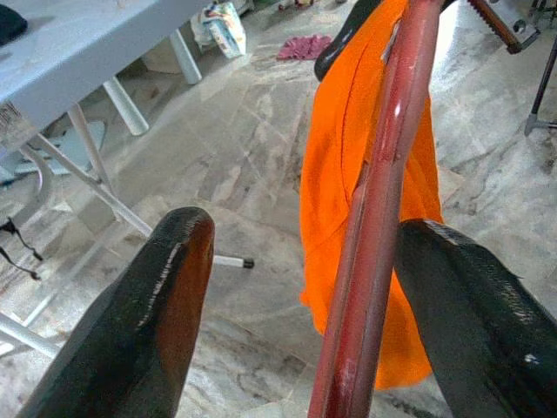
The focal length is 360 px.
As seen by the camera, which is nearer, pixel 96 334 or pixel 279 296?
pixel 96 334

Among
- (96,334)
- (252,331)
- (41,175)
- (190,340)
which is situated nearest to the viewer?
(96,334)

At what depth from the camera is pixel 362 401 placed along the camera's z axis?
0.228 feet

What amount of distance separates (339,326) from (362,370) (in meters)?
0.010

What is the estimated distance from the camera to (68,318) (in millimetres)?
1051

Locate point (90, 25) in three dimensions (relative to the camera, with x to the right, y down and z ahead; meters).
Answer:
(-0.232, -0.220, 0.423)

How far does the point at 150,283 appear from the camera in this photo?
0.064m

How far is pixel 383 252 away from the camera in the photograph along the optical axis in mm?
77

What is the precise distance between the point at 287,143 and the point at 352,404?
1356mm

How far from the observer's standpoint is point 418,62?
97 millimetres

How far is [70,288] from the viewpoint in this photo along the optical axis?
3.688 feet

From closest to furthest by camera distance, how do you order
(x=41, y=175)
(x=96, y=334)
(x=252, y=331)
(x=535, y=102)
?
(x=96, y=334) → (x=41, y=175) → (x=252, y=331) → (x=535, y=102)

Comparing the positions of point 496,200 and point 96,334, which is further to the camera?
point 496,200

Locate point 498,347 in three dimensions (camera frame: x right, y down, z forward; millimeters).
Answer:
(36, 23, 59)

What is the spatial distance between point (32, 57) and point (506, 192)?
1.153 m

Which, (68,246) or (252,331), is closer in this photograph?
(252,331)

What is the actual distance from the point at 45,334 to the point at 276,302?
2.262 ft

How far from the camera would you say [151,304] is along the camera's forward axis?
6.1 centimetres

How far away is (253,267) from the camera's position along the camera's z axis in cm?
104.4

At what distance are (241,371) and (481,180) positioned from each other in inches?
35.21

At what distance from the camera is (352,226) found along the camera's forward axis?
9.5cm

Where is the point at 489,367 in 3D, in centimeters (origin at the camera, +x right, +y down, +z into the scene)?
(3.5, 2.7, 6.0)

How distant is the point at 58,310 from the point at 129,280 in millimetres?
1244
